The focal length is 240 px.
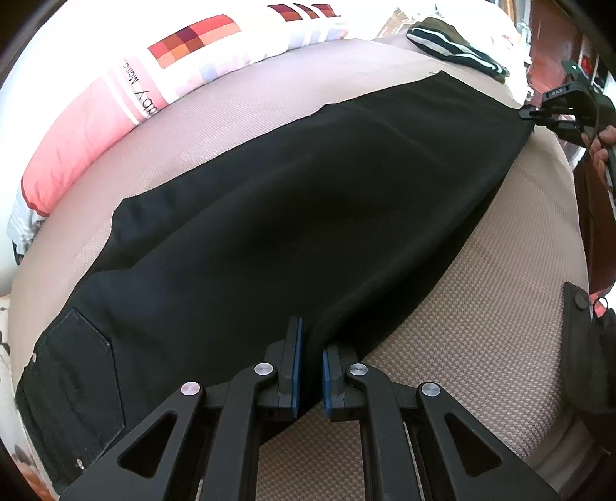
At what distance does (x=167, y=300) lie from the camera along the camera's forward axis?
0.468 ft

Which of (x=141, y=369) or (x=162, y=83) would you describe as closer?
(x=141, y=369)

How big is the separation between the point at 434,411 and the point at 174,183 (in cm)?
24.7

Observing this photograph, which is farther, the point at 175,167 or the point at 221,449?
the point at 175,167

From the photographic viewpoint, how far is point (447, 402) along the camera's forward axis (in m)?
0.056

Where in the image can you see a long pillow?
[115, 108]

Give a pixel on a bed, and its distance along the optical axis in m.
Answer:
(481, 269), 0.129 m

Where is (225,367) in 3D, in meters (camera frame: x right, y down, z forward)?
(-0.049, 0.062, 0.123)

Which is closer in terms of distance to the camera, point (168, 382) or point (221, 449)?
point (221, 449)

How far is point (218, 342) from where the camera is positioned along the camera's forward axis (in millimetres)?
129

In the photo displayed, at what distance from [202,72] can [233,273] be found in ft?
1.426

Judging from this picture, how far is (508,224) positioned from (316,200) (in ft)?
0.521

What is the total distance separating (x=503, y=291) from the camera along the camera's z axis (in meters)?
0.120

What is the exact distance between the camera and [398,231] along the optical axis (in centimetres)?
14.7

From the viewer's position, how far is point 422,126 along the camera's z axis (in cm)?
19.2

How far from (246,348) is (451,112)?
0.318 metres

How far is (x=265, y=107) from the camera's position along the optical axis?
257mm

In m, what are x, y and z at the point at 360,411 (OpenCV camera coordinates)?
(0.017, 0.048, 0.064)

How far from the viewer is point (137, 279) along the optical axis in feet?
0.495
